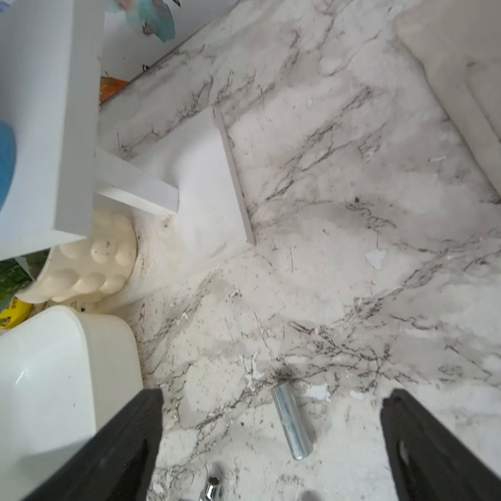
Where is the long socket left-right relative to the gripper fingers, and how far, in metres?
0.020 meters to the right
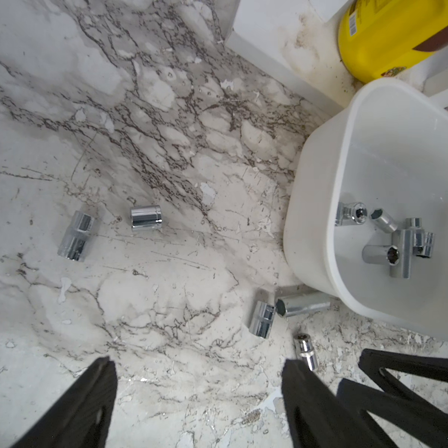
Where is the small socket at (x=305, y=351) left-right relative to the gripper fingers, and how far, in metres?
0.096 meters to the right
